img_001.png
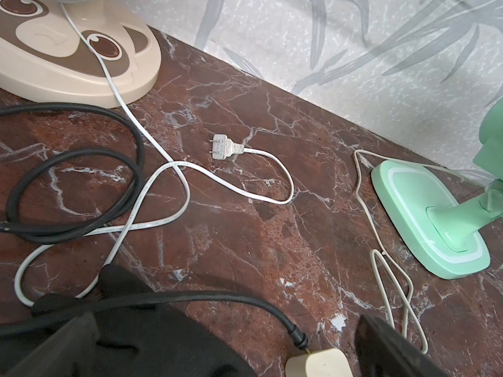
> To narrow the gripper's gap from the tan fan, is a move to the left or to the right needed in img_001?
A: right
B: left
B
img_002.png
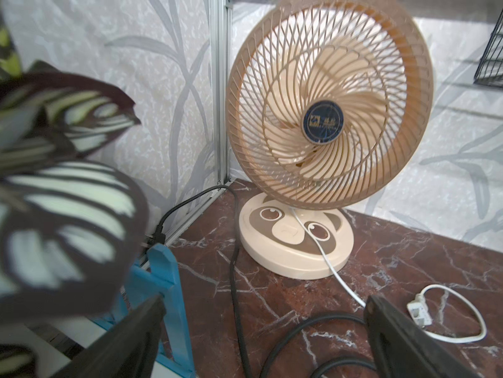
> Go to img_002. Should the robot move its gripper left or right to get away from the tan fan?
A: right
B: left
B
